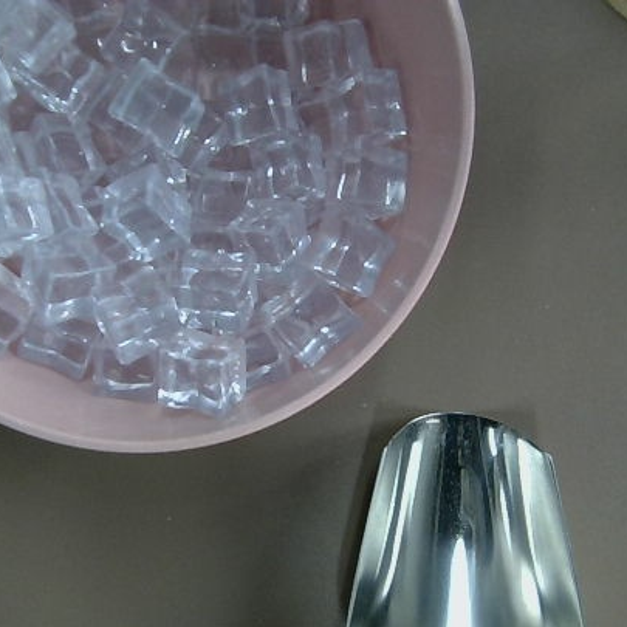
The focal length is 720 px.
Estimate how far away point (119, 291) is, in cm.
24.4
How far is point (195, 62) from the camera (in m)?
0.262
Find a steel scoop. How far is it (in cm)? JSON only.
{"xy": [462, 590], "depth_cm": 29.8}
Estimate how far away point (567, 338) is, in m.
0.312
